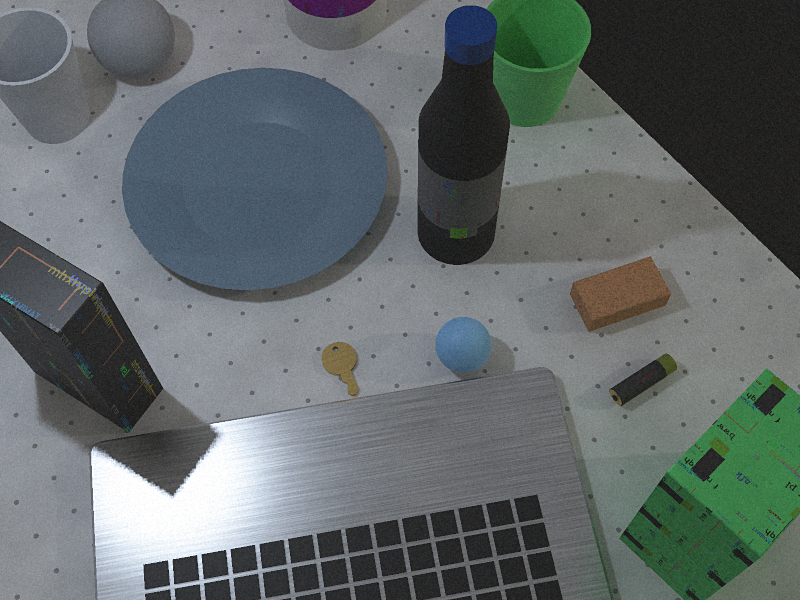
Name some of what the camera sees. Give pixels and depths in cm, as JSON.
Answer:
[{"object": "bottle", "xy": [462, 144], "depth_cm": 65.6}]

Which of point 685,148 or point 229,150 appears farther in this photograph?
point 685,148

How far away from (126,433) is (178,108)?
0.889ft

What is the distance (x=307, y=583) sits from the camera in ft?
2.19

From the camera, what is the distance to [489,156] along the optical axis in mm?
668

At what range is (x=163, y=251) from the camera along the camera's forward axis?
2.547 ft

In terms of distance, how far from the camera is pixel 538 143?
2.747 feet

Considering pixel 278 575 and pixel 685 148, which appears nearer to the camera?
pixel 278 575

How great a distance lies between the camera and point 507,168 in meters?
0.83

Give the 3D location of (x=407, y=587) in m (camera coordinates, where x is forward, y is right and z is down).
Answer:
(0.667, 0.005, 0.185)

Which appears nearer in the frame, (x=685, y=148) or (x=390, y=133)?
(x=390, y=133)

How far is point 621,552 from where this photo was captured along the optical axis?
27.09 inches

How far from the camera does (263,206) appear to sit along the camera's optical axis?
2.652 ft

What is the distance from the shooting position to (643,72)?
6.336 feet

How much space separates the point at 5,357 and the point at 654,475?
471 millimetres

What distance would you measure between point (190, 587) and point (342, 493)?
0.12 metres

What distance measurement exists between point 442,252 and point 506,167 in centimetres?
10.2

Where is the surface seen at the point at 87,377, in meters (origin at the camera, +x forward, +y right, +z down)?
(0.641, -0.193, 0.048)
